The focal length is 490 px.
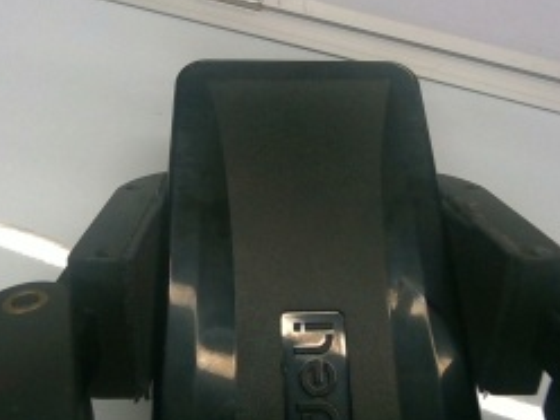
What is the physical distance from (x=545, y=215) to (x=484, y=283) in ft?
0.196

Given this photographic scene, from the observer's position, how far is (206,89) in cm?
9.6

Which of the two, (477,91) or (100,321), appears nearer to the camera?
(100,321)

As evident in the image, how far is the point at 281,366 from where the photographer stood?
7.2cm

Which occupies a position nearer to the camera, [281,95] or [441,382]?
[441,382]

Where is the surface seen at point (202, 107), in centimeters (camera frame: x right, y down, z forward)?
(-1.5, -2.0, 9.4)

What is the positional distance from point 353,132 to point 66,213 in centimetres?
6.9

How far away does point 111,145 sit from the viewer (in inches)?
4.83

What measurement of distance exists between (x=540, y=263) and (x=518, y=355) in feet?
0.052

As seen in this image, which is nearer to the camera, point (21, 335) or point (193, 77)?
point (21, 335)

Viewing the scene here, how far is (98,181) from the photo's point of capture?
4.64 inches

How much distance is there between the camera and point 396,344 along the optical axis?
0.244 feet

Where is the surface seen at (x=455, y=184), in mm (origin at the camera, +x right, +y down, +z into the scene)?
(34, -5, 96)

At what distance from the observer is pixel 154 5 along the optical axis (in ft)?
0.470

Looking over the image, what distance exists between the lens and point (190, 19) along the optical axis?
14.2 cm

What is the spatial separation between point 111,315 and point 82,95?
0.263ft

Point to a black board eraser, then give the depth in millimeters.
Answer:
(296, 150), 90 millimeters

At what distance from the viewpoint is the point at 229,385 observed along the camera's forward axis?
0.071 m
